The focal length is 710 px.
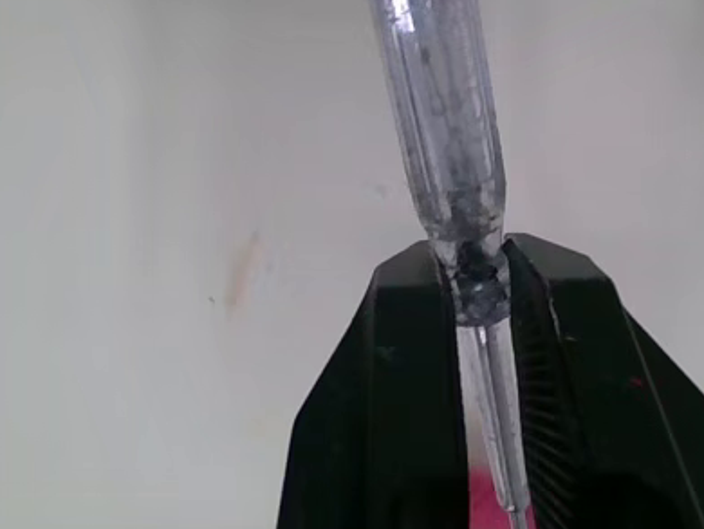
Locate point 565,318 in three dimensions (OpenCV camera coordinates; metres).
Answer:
(0.022, 0.005, 0.071)

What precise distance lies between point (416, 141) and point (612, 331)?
33 millimetres

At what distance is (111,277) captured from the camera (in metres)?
0.202

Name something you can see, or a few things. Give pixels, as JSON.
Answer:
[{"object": "clear screwdriver", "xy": [417, 24]}]

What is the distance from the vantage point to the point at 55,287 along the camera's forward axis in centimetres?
20.4

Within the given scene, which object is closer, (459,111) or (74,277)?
(459,111)

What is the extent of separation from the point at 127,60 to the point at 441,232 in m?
0.128

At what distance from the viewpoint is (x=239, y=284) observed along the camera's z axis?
0.200m

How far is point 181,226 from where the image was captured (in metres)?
0.197

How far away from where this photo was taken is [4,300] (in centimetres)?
20.6

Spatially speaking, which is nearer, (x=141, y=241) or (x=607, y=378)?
(x=607, y=378)

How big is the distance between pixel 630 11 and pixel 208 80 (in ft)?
0.363

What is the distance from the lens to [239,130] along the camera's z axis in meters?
0.189

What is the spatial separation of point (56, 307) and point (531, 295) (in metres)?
0.163

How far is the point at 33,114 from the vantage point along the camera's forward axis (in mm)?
192

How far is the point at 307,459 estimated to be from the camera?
0.213 feet

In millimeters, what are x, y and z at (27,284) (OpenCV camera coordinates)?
(-89, 5, 204)
